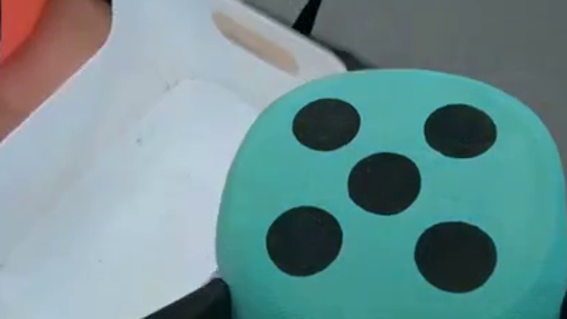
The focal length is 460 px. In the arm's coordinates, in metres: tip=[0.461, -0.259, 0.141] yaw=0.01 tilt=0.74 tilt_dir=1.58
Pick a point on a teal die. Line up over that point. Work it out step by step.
Teal die: pixel (394, 219)
Spot straight below the gripper: (388, 299)
Gap right in the picture: about -0.001 m
Gap up in the picture: about 0.011 m
Picture right, in the arm's axes = (cos(yaw), sin(yaw)) = (cos(0.01), sin(0.01)) = (1.000, 0.010)
Picture up, in the arm's axes = (-sin(yaw), cos(yaw)) = (-0.010, 1.000)
Move = gap right * picture right + gap up * picture up = -0.001 * (1.000, 0.010) + 0.011 * (-0.010, 1.000) = (-0.001, 0.011) m
Target = tip + move = (0.461, -0.259) + (-0.001, 0.011) = (0.460, -0.248) m
Length of the move = sqrt((-0.001)^2 + 0.011^2) = 0.011 m
Lined up before the move (within 0.02 m)? 0.011 < 0.02, so yes
